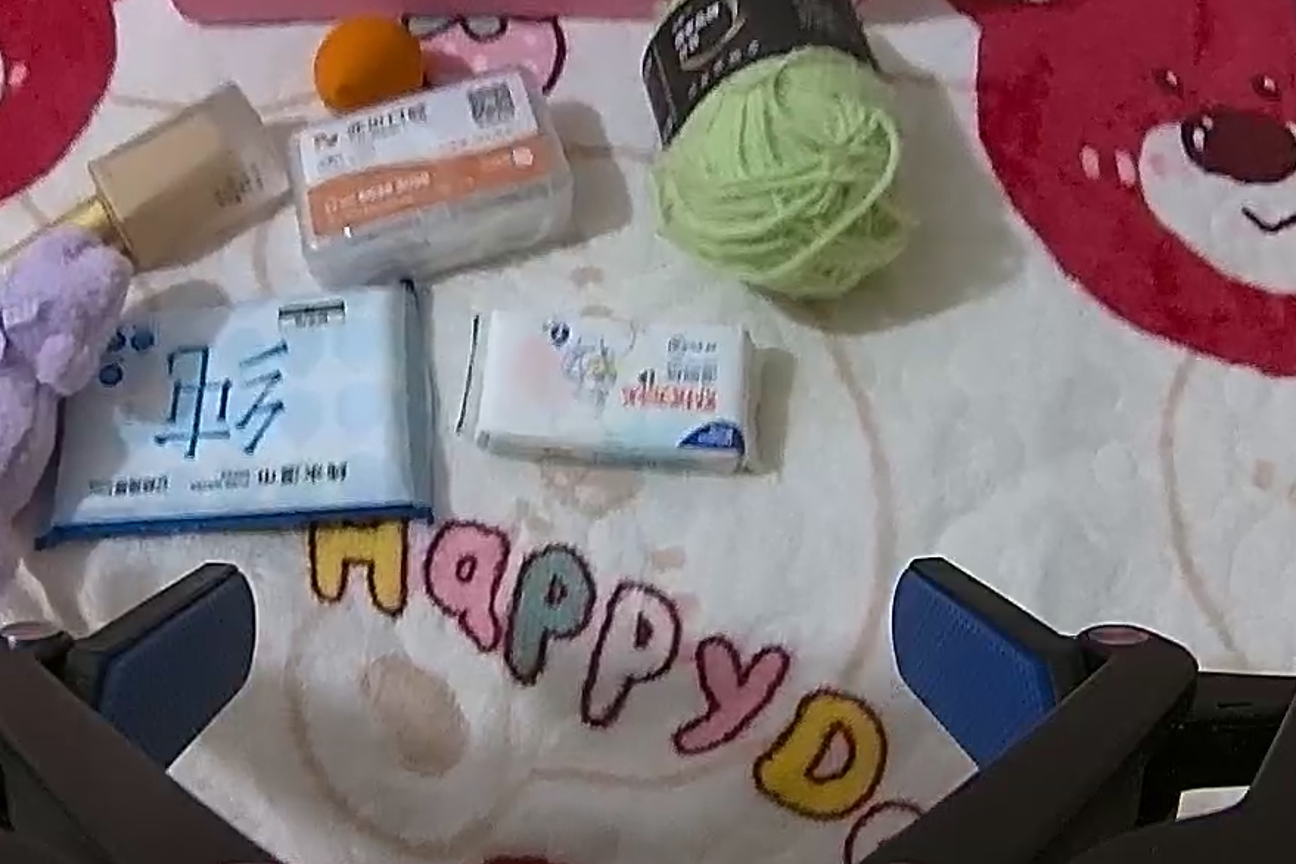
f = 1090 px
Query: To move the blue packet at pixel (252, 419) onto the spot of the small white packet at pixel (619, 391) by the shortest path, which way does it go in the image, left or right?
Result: Right.
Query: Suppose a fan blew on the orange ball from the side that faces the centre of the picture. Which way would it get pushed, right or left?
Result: Left.
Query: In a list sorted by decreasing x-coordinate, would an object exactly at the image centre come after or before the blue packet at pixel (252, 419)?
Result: Before.
